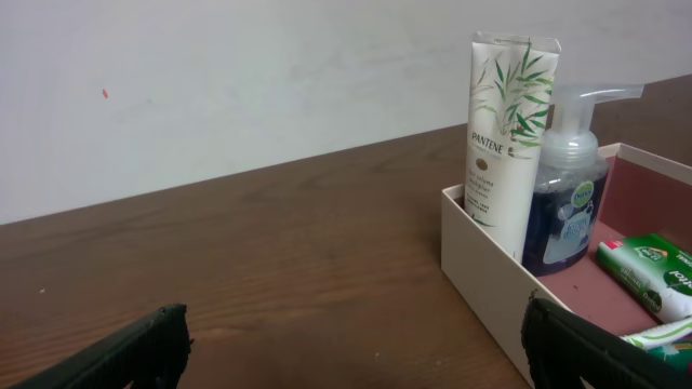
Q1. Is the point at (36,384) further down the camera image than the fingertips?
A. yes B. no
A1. A

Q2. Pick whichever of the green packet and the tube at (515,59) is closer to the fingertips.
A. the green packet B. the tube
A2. B

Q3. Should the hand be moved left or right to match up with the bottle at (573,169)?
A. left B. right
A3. B

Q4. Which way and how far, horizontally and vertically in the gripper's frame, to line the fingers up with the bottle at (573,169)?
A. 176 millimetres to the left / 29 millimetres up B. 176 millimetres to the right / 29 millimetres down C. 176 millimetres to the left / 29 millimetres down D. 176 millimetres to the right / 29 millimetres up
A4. B

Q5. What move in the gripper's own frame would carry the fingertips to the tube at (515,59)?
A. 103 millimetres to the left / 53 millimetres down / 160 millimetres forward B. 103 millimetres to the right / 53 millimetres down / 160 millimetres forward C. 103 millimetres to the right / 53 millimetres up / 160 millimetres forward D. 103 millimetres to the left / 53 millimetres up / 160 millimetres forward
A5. C

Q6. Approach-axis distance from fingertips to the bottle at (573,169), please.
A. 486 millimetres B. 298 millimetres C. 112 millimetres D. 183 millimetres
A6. D

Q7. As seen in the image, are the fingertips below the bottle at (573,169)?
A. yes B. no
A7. A

